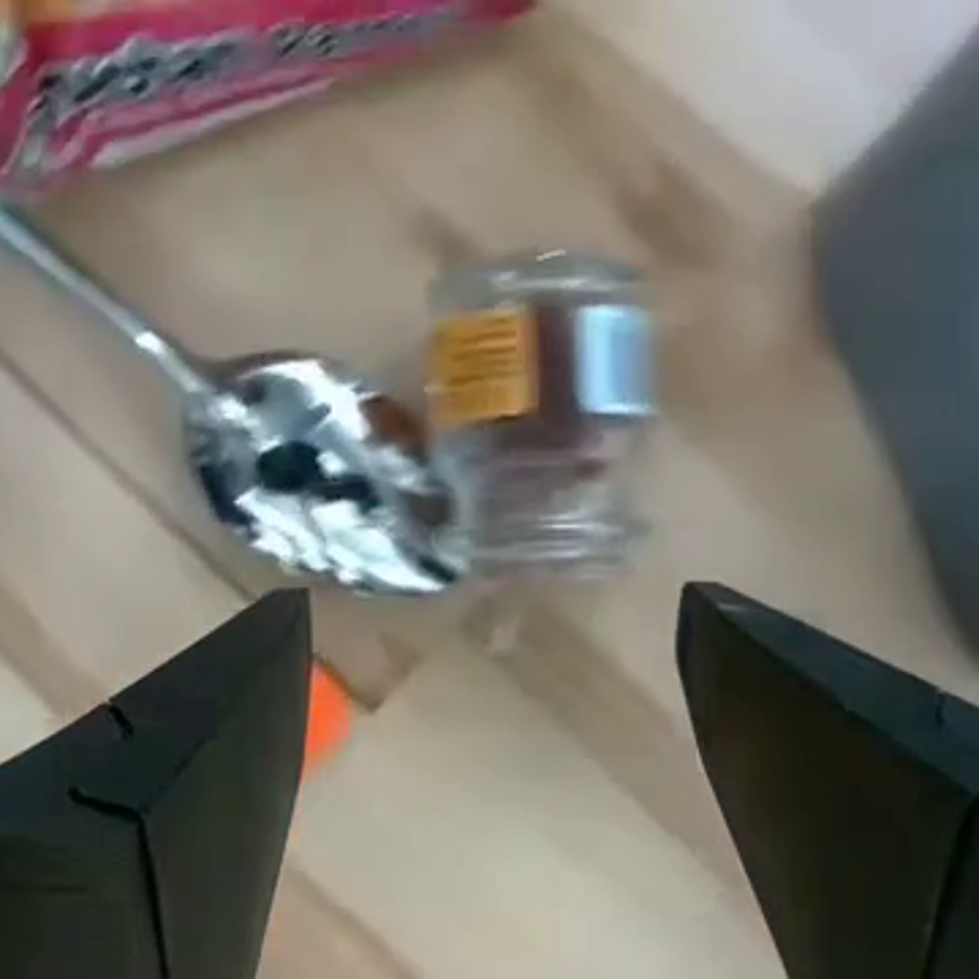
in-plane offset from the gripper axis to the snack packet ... 76 mm left, 65 mm up
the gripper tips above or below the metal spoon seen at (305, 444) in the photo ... below
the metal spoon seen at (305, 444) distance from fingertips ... 82 mm
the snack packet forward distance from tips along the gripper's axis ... 59 mm
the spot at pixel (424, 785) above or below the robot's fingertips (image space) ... below
